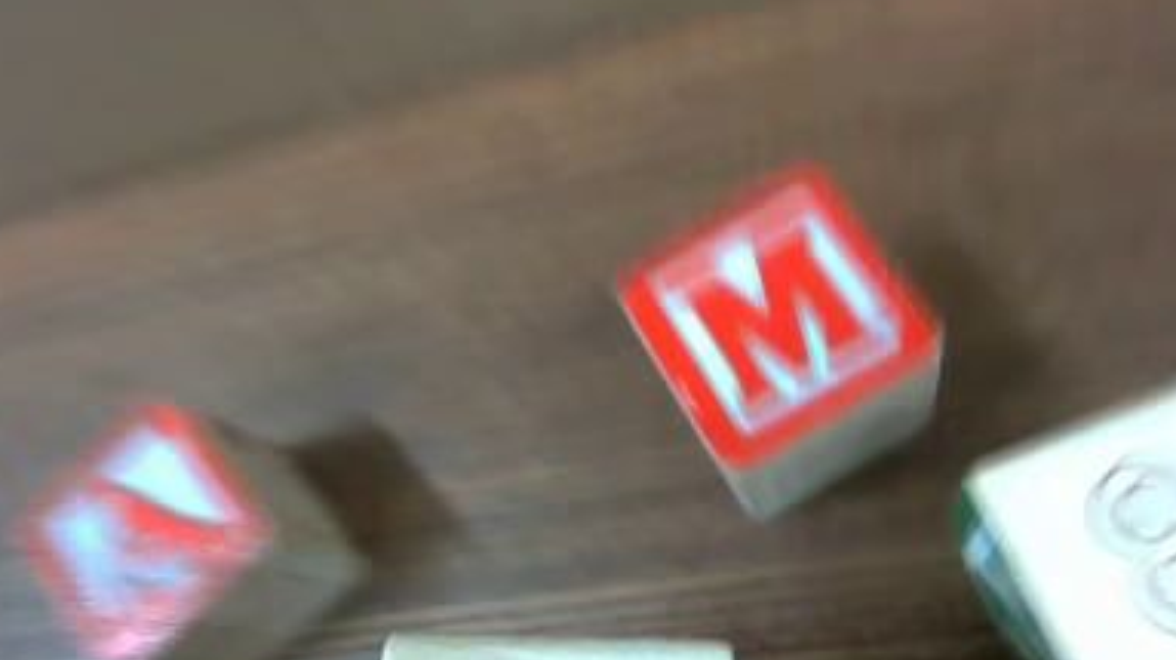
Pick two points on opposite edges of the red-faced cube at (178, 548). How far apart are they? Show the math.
Real span ≈ 4.1 cm
Endpoints: (94, 453), (273, 656)
Span in the image = √((273 − 94)² + (656 − 453)²) = 271 px
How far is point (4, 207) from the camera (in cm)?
21.6
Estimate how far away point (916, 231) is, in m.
0.154
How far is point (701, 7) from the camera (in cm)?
18.0
